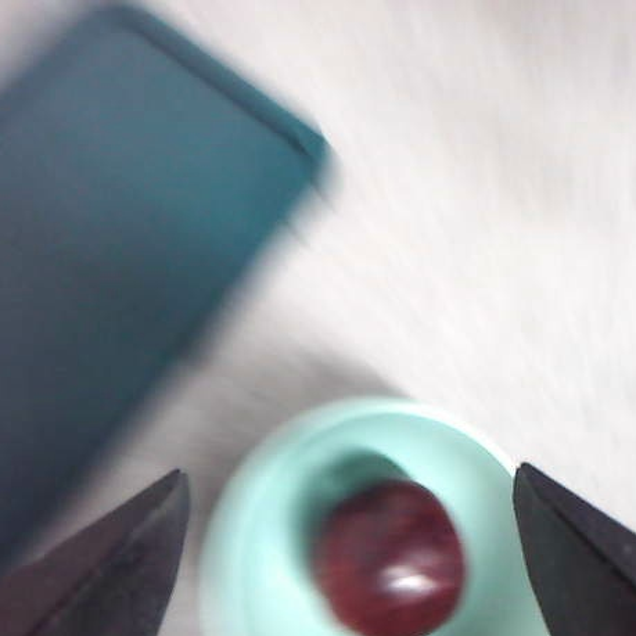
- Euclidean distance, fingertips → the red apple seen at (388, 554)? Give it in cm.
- 11.1cm away.
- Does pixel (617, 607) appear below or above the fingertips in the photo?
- Pixel (617, 607) appears below the fingertips in the photo.
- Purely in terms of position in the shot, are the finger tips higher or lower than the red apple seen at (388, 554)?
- The finger tips are higher in the shot.
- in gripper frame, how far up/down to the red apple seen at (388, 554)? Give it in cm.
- The gripper should go 8.0cm down.
